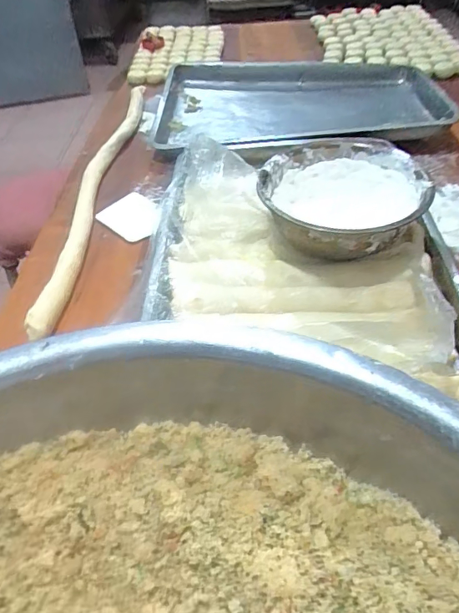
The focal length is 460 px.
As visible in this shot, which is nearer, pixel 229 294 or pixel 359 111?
pixel 229 294

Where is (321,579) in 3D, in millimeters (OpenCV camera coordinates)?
(62, 184, 314)

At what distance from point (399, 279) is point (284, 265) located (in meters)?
0.149

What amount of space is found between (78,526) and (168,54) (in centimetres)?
134.6

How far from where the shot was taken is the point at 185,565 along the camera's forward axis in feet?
1.089

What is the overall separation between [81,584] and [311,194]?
0.573 metres

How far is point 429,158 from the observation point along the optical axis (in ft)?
2.996

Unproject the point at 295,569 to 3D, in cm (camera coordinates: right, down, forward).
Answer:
(4.5, 18.0, 31.7)

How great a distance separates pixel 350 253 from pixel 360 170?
7.02 inches

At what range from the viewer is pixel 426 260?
23.67 inches

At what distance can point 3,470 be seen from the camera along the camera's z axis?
37.3cm

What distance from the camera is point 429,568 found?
0.319 metres

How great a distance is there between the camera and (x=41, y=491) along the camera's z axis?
0.369 meters

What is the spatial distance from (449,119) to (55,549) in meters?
0.931

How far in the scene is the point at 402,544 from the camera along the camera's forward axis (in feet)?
1.078

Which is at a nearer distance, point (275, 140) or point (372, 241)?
point (372, 241)

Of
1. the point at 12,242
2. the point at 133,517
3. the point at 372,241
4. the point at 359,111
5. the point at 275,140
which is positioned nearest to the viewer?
the point at 133,517

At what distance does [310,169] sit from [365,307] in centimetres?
27.8

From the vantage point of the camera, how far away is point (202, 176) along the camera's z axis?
2.396 ft

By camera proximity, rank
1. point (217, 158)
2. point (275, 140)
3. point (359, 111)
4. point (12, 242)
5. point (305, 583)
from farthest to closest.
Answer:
point (12, 242)
point (359, 111)
point (275, 140)
point (217, 158)
point (305, 583)

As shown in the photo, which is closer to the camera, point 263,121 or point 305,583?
point 305,583

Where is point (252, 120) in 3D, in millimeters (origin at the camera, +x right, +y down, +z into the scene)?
(55, -444, 1111)

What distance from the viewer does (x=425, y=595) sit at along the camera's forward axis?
304 millimetres
